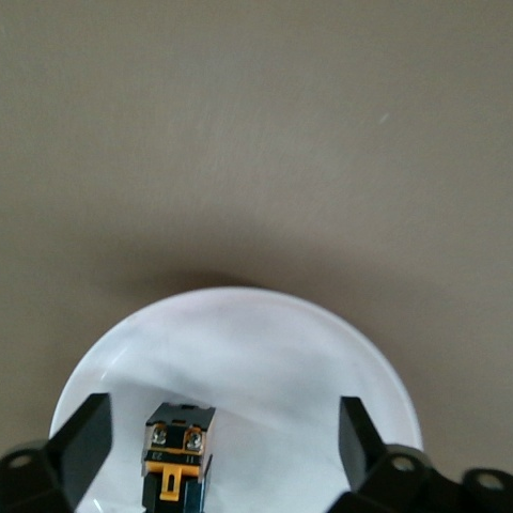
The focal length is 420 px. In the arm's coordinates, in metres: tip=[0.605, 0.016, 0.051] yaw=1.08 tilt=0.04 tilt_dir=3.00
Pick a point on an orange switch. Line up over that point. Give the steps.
Orange switch: at (177, 457)
Where the gripper would land: (235, 368)
Error right in the image ≈ -0.024 m
Error up in the image ≈ -0.027 m
Image right, in the arm's axes = (cos(yaw), sin(yaw)) = (cos(1.08), sin(1.08)) = (0.471, 0.882)
Image up, in the arm's axes = (-sin(yaw), cos(yaw)) = (-0.882, 0.471)
Move = error right · image right + error up · image up = -0.024 · (0.471, 0.882) + (-0.027) · (-0.882, 0.471) = (0.013, -0.034) m
New position = tip + move = (0.605, 0.016) + (0.013, -0.034) = (0.618, -0.018) m
Distance to move = √(0.013² + (-0.034)²) = 0.036 m
Lined up already (within 0.02 m)? 0.036 ≥ 0.02, so no
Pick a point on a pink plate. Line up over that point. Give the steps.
Pink plate: at (274, 353)
Where the gripper would land: (235, 368)
Error right in the image ≈ 0.019 m
Error up in the image ≈ 0.008 m
Image right, in the arm's axes = (cos(yaw), sin(yaw)) = (cos(1.08), sin(1.08)) = (0.471, 0.882)
Image up, in the arm's axes = (-sin(yaw), cos(yaw)) = (-0.882, 0.471)
Move = error right · image right + error up · image up = 0.019 · (0.471, 0.882) + 0.008 · (-0.882, 0.471) = (0.002, 0.021) m
New position = tip + move = (0.605, 0.016) + (0.002, 0.021) = (0.607, 0.037) m
Distance to move = √(0.002² + 0.021²) = 0.021 m
Lined up already (within 0.02 m)? 0.021 ≥ 0.02, so no
